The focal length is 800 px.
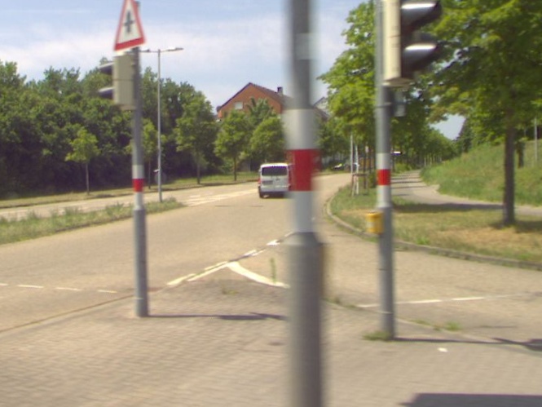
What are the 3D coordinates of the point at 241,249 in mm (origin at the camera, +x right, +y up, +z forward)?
(-735, -1038, 18904)

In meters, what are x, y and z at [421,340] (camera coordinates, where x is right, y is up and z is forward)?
(1.43, -1.29, 8.24)

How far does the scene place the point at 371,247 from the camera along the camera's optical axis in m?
20.3

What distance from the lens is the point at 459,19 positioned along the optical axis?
19860mm

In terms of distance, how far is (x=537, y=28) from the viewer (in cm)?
2077

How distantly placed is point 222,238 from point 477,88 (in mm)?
7485

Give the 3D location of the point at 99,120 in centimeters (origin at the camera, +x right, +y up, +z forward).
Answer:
(-1701, 793, 7736)

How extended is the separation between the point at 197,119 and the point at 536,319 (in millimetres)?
66743

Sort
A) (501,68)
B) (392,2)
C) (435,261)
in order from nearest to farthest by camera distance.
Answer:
(392,2) → (435,261) → (501,68)

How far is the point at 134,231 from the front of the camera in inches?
964

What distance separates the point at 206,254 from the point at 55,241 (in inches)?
222

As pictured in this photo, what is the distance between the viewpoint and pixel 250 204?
39.7 m

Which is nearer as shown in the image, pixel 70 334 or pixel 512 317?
pixel 70 334

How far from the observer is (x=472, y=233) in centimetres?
2124

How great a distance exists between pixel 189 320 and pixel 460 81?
1458cm

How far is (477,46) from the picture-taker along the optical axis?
64.4 feet

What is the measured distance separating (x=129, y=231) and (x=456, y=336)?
1702 cm

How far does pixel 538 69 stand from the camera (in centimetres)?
2188

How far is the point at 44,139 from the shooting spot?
63534mm

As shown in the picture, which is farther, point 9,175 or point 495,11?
point 9,175

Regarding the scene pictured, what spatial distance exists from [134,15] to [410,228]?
16.0 meters

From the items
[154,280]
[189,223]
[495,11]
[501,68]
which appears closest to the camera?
[154,280]

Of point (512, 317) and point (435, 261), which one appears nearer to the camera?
point (512, 317)
